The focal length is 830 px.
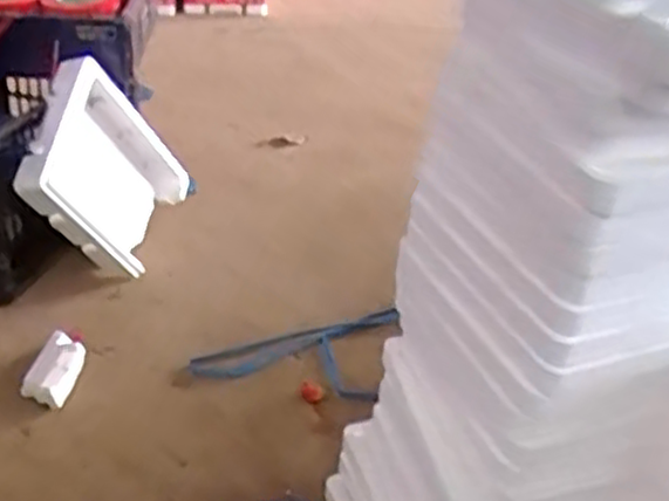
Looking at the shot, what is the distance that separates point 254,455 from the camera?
43.86 inches

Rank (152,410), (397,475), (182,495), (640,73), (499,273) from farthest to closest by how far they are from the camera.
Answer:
(152,410) → (182,495) → (397,475) → (499,273) → (640,73)

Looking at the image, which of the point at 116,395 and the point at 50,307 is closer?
the point at 116,395

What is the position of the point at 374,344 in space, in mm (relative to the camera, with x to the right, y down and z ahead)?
(65, 154, 1358)

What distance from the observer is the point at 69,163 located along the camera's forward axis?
135.4cm

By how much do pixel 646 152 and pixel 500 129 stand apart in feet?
0.458

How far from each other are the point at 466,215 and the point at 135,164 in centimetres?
94.6

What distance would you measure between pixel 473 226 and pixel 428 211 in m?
0.082

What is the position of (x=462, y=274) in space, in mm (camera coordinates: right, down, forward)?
(122, 23, 799)

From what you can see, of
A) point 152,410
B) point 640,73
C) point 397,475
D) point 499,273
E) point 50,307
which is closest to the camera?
point 640,73

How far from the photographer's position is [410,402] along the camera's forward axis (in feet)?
3.059

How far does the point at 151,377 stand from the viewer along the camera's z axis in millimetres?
1248

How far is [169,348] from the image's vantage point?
1312 millimetres

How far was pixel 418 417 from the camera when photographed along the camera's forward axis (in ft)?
2.992

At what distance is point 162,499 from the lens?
1040 mm

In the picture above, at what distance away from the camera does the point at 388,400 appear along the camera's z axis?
993 millimetres

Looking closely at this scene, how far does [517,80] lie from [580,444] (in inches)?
13.16

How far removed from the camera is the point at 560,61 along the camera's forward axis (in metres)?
0.634

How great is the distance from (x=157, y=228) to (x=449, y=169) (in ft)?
3.175

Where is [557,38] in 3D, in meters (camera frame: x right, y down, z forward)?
(0.166, -0.159, 0.624)

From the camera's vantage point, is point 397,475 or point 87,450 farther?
point 87,450

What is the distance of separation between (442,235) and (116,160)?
0.861 m

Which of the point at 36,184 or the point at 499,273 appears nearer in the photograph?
the point at 499,273
